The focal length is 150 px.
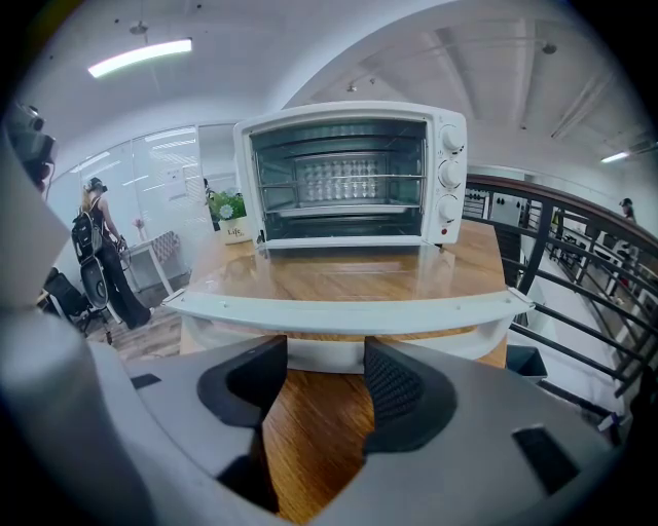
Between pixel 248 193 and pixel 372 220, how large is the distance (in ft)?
0.820

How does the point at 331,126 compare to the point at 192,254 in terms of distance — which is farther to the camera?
the point at 192,254

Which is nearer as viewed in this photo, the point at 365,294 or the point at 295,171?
the point at 365,294

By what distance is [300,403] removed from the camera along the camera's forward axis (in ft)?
0.297

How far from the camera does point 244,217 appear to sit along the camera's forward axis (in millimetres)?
435

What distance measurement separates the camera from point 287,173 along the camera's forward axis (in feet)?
1.368

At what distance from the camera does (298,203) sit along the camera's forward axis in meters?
0.483

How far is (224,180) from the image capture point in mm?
2693

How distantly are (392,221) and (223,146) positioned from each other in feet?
12.417

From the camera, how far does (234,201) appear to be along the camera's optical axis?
39.0 cm

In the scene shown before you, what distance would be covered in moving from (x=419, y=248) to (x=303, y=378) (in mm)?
321

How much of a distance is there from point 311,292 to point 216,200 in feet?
1.378

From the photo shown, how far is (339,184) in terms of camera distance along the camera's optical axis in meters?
0.474

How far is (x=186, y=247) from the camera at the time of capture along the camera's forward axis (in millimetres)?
2147

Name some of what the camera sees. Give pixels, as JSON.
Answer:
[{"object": "handle", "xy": [325, 355]}]

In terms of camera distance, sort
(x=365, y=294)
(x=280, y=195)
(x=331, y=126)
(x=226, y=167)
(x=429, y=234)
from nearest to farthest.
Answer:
(x=365, y=294) < (x=331, y=126) < (x=429, y=234) < (x=280, y=195) < (x=226, y=167)

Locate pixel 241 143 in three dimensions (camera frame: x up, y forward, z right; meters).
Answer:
(0.217, 0.224, -0.164)

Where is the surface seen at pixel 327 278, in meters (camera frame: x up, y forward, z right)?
(-0.027, 0.228, -0.003)
